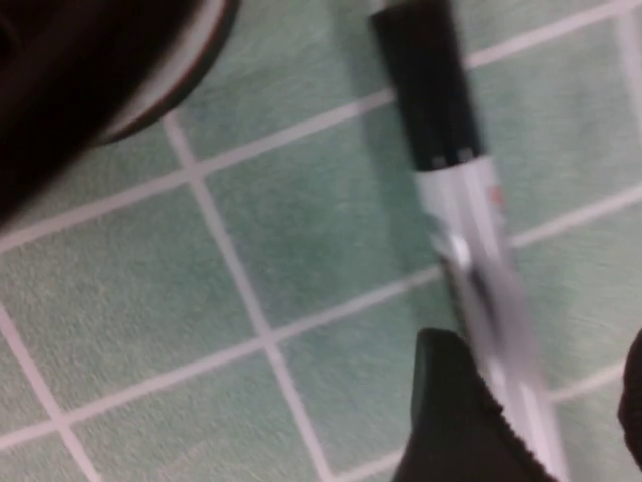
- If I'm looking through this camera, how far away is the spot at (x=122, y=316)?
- 0.13 m
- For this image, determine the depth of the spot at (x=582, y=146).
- 0.13 m
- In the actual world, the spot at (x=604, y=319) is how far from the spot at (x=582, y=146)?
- 0.04 m
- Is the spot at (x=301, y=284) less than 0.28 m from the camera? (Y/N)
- Y
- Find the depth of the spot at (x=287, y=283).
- 0.13 m
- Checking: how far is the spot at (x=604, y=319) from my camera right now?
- 0.14 m
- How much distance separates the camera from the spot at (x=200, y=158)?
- 0.12 m
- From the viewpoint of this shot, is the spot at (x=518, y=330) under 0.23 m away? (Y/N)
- Y
